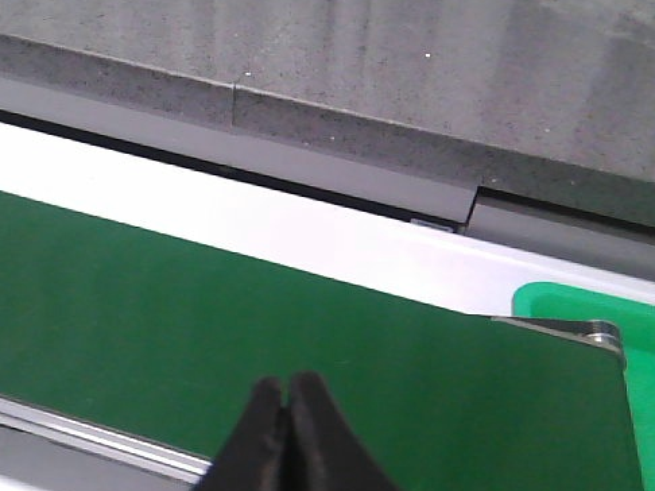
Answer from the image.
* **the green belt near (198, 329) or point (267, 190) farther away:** Point (267, 190).
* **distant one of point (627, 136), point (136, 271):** Point (627, 136).
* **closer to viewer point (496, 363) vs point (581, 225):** Point (496, 363).
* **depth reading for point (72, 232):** 41.6 cm.
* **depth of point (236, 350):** 36.1 cm.
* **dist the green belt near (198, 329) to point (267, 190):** 25.5 cm.
